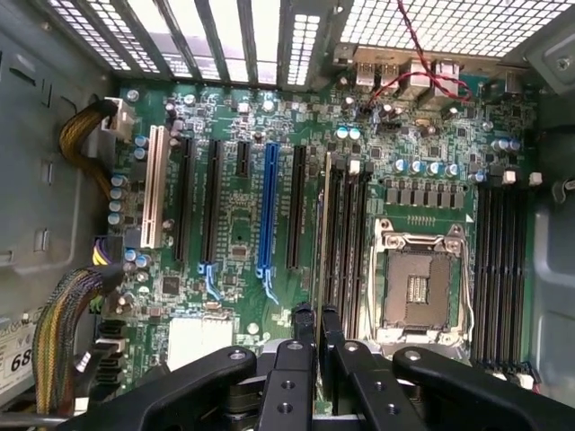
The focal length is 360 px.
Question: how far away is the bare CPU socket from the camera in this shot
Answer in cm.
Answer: Maybe 26.3 centimetres.

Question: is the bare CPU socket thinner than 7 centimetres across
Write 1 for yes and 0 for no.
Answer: 1

